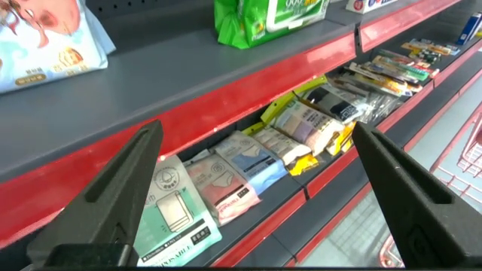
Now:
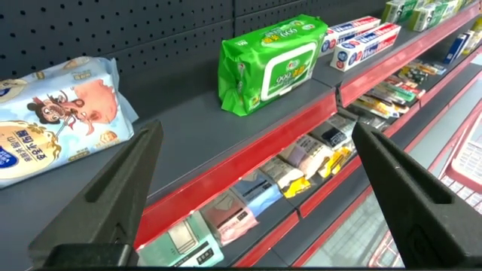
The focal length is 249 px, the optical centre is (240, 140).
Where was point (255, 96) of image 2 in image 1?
[259, 22]
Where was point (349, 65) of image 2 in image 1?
[369, 6]
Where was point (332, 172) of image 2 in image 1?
[342, 149]
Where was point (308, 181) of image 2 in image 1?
[316, 158]
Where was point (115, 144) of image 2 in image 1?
[82, 73]
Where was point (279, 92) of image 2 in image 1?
[288, 23]
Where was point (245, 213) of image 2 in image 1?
[247, 190]
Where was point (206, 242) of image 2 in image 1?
[202, 220]
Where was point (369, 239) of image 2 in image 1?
[378, 228]
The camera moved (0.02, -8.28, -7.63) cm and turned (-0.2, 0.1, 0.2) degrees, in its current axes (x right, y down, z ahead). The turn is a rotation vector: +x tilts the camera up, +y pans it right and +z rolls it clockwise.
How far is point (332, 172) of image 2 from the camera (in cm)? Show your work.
Same point in image 1: (342, 149)
Lens distortion: small
Without the rotation = (342, 149) rotated by (0.2, -0.1, -0.2) degrees = (342, 148)
Shift in y = 148 - 172 = -24 px
Pixels from centre = 148 - 140 = 8 px
Depth = (focal length × move down - pixels from centre × move ahead) / shift = (249 × (-8.28) - 8 × (-7.63)) / (-24) = (-2061.72 - (-61.04)) / (-24) = -2000.68 / (-24) = 83.4 cm
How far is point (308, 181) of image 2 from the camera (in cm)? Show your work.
Same point in image 1: (316, 158)
Lens distortion: small
Without the rotation = (316, 158) rotated by (0.2, -0.1, -0.2) degrees = (316, 157)
Shift in y = 157 - 181 = -24 px
Pixels from centre = 157 - 140 = 17 px
Depth = (focal length × move down - pixels from centre × move ahead) / shift = (249 × (-8.28) - 17 × (-7.63)) / (-24) = (-2061.72 - (-129.71)) / (-24) = -1932.01 / (-24) = 80.5 cm
